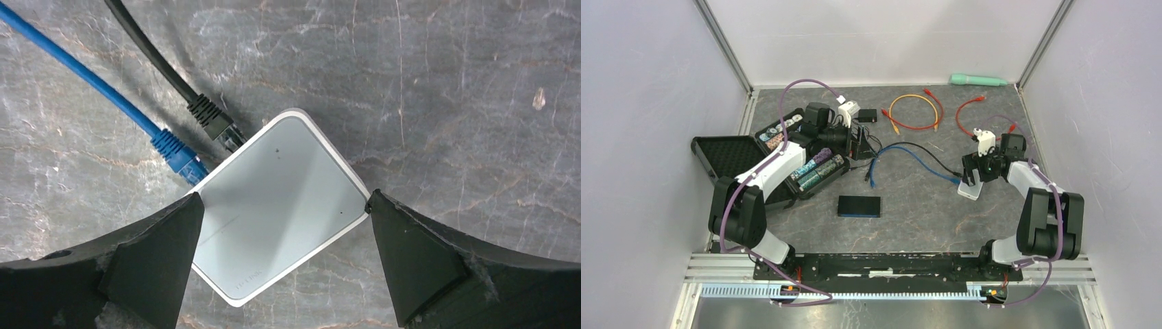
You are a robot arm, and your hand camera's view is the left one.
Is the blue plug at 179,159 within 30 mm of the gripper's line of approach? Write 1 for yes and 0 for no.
0
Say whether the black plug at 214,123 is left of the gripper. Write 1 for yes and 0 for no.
1
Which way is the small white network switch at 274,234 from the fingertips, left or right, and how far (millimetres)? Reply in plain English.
Close to 6 mm left.
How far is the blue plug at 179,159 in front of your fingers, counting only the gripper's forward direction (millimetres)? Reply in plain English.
20 mm along the approach axis.
